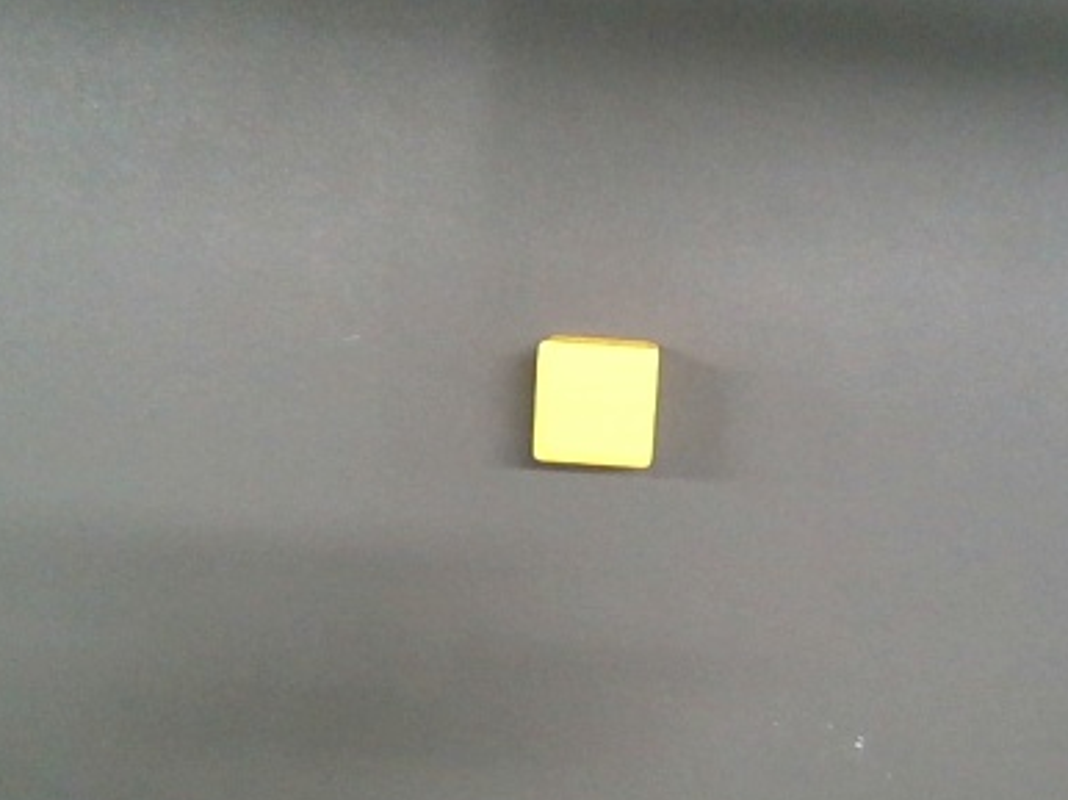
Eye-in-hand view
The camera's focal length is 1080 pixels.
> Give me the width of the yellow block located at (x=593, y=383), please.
I'd say 5.0 centimetres.
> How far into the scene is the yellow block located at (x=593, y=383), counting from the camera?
The camera is 45.3 centimetres from the yellow block located at (x=593, y=383).
